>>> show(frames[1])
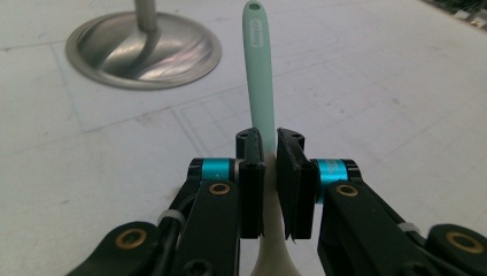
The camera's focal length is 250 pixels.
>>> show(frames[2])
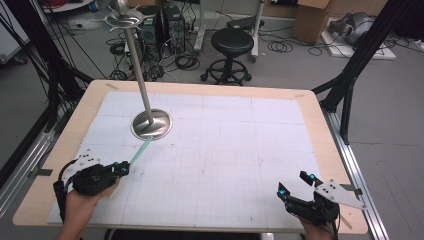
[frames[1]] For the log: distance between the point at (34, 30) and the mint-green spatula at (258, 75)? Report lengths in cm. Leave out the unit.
26.3
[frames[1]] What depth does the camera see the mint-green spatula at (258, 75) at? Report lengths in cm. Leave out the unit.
11.6
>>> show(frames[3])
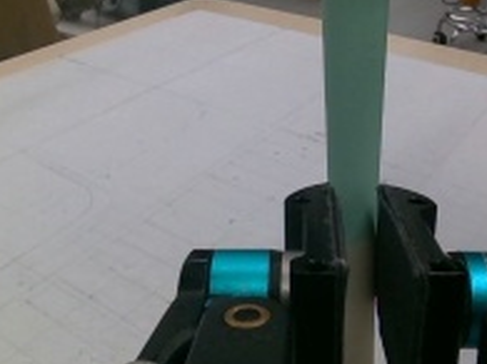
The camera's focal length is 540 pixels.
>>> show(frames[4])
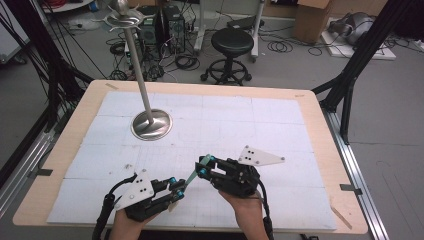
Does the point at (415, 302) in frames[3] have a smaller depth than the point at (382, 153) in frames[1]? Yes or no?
yes
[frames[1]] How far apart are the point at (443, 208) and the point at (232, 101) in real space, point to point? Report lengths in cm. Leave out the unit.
18.3
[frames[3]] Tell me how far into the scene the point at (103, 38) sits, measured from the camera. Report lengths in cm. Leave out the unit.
59.7
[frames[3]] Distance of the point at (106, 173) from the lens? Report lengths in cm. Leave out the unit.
37.1
